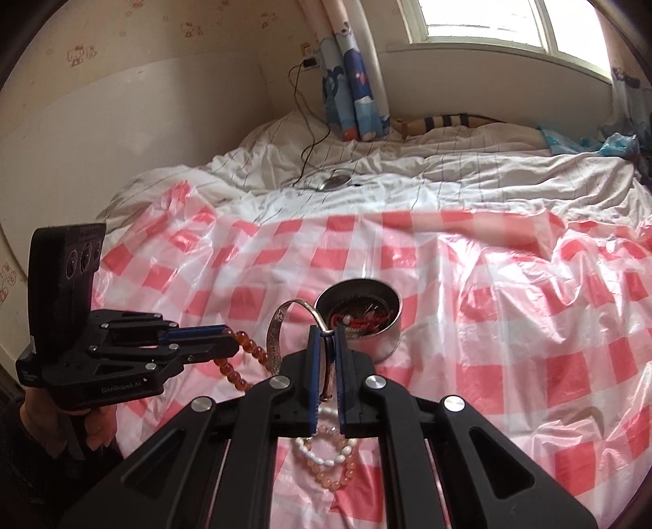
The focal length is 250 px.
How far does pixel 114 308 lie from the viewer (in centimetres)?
30.9

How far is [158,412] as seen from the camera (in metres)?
0.232

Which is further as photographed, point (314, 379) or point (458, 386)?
point (458, 386)

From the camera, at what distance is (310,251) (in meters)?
0.434

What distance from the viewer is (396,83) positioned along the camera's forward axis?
82.2 centimetres

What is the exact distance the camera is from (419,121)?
834 mm

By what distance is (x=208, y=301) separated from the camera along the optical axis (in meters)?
0.390

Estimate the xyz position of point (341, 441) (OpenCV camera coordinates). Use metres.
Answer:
(0.014, 0.165, 0.192)

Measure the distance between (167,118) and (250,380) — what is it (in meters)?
0.922

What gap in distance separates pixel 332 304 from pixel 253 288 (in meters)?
0.146

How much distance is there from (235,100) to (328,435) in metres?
1.232

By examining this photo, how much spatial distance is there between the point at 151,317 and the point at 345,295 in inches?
8.64

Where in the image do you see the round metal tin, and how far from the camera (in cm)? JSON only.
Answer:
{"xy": [359, 321], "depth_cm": 28.6}

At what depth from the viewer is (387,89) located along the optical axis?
0.851 metres

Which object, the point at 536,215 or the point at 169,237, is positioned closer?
the point at 536,215

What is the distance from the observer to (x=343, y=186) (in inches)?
26.04

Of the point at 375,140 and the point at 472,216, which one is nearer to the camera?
the point at 472,216

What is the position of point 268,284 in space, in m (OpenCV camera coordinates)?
(-0.089, 0.031, 0.383)

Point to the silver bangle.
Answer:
[281, 330]
